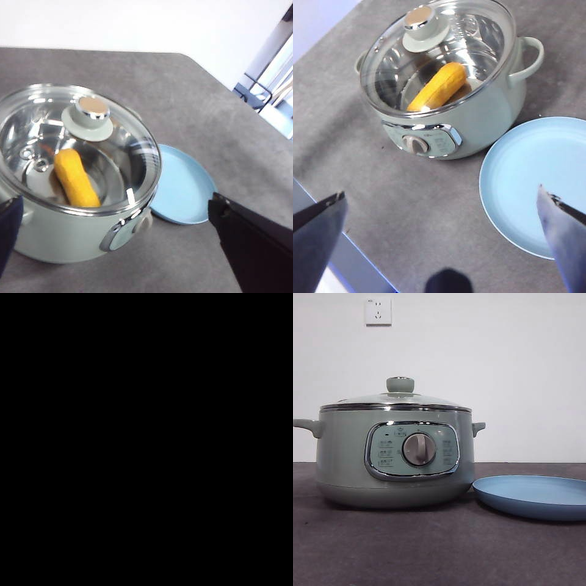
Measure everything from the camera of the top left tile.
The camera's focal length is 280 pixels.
Operator: Fingertips: closer than 4.5 in to the closed lid at pixel (x=87, y=118)? Reply YES or NO.
Robot: NO.
